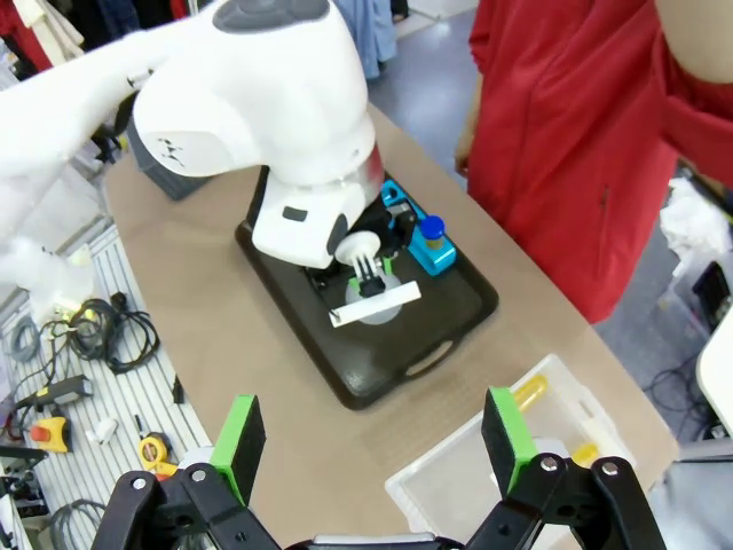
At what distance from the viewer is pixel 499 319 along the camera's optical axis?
62.8 cm

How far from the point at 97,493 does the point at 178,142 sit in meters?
0.87

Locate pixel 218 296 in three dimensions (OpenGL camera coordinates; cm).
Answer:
(-26.1, -2.3, -69.9)

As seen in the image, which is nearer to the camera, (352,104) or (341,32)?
(341,32)

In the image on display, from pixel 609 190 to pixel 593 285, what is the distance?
0.19 m

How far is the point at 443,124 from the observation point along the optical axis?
6.362 ft

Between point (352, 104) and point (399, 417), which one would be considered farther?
point (399, 417)

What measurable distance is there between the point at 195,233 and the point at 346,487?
0.53m

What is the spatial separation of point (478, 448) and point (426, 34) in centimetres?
244.5

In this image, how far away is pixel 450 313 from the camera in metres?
0.64

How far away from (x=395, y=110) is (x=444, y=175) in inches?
56.55

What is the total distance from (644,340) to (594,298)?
110.1cm

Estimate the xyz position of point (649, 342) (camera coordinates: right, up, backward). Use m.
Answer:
(1.144, -0.239, -1.409)

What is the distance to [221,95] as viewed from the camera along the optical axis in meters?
0.23

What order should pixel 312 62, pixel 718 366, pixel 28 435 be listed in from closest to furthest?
pixel 312 62 < pixel 718 366 < pixel 28 435

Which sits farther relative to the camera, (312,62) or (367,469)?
(367,469)

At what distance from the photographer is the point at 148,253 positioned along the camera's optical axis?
0.75 meters

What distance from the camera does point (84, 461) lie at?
2.417ft

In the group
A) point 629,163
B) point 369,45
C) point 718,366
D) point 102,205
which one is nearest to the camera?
point 629,163

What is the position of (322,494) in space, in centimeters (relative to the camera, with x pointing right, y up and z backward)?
(-6.6, -31.2, -55.9)

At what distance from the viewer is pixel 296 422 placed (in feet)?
1.98

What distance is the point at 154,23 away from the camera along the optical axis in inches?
53.81

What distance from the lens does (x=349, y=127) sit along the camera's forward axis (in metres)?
0.26
